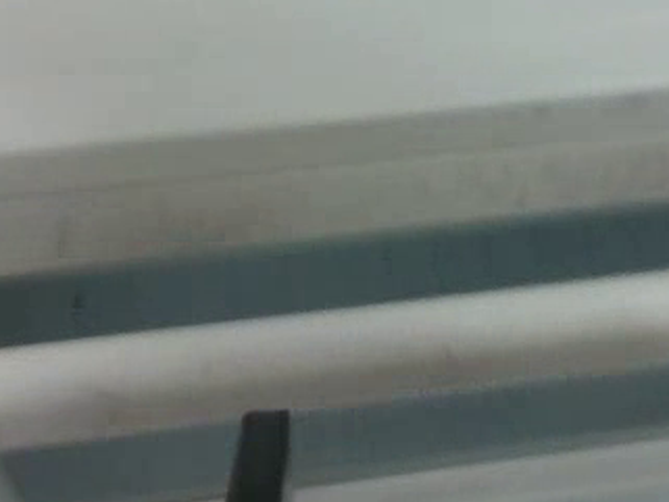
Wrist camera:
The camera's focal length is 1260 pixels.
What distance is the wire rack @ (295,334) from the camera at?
No wire rack visible
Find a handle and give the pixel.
(380,350)
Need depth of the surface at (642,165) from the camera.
13 in
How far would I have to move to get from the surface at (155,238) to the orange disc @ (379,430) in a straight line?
No orange disc visible
